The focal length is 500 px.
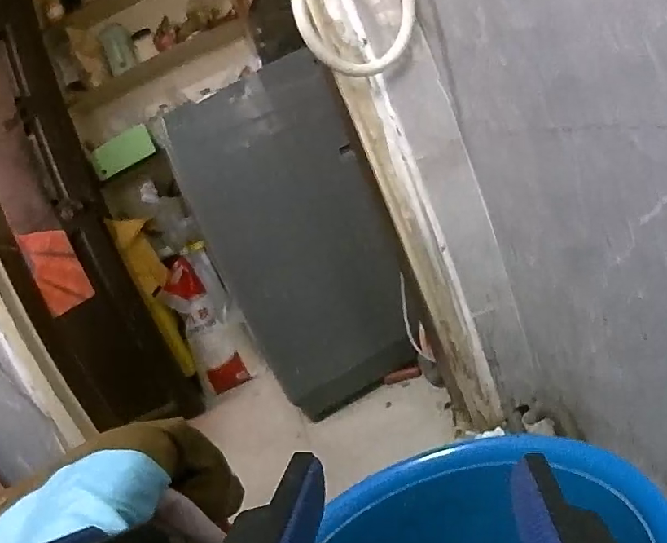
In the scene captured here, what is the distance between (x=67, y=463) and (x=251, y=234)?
2.789 feet

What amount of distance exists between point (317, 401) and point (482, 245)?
0.66 meters

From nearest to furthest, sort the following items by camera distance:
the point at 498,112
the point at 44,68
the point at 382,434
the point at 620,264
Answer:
1. the point at 620,264
2. the point at 498,112
3. the point at 382,434
4. the point at 44,68

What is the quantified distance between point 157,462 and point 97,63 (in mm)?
1989

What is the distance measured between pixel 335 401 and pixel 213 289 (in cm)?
66.6

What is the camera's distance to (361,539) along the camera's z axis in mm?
341

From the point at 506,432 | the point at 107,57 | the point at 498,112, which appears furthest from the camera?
the point at 107,57

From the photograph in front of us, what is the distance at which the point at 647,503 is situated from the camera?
0.22 metres

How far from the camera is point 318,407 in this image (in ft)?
4.25

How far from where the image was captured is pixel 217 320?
171.4 cm

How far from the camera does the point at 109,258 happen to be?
60.94 inches

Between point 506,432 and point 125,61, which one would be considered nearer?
point 506,432

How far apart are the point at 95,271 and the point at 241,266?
2.192 ft

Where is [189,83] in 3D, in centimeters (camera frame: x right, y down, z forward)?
(-62.2, -79.4, 195.3)

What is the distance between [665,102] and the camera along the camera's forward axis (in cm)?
35.4

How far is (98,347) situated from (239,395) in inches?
20.13

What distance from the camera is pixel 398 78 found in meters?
0.77

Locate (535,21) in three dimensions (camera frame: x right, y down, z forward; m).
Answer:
(0.212, -0.289, 0.480)

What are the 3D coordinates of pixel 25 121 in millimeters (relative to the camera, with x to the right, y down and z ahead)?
(-1046, -528, 1401)

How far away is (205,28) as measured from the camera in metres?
1.90

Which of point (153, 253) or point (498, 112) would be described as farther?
point (153, 253)

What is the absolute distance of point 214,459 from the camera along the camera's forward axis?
0.46 m

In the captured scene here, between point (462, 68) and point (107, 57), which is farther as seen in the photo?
point (107, 57)
